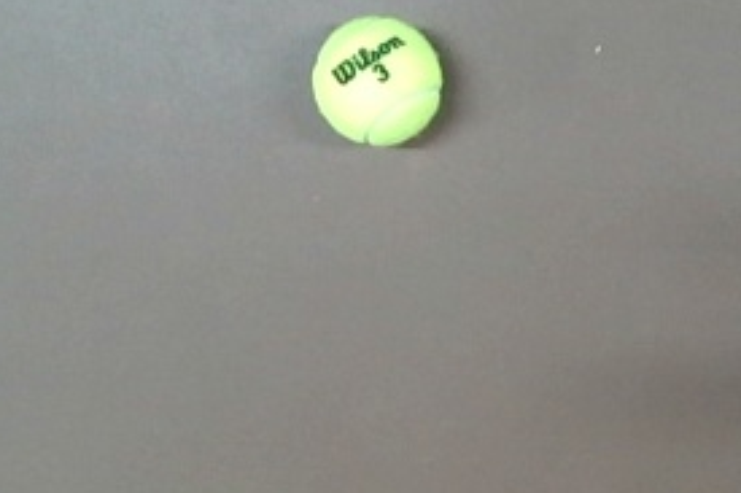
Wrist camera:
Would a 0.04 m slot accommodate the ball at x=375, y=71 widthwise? No.
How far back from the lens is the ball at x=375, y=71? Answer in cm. 54.1
